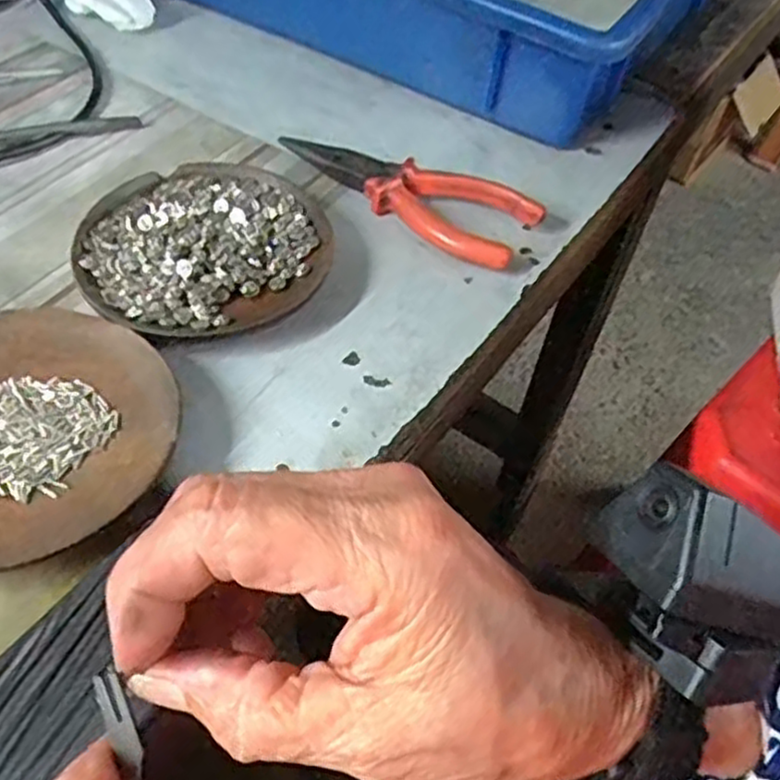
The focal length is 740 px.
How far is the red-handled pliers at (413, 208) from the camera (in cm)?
38.8
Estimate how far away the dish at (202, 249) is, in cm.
34.5
